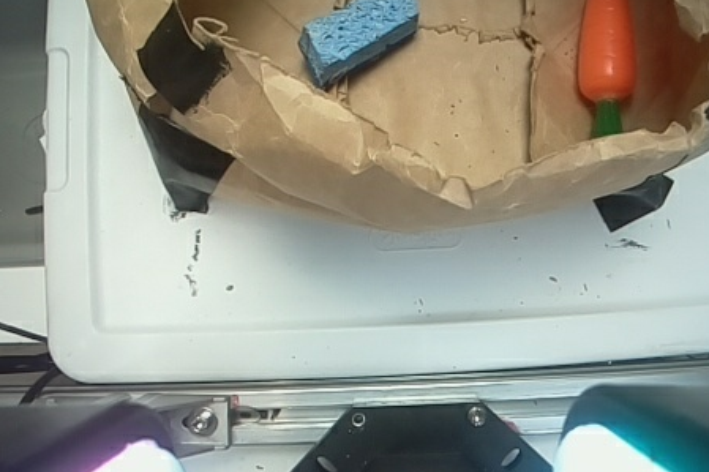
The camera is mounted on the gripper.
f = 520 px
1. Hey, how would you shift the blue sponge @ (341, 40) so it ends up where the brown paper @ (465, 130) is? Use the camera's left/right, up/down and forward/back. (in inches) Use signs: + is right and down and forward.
(2.6, 1.5, 1.0)
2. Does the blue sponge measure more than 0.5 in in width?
Yes.
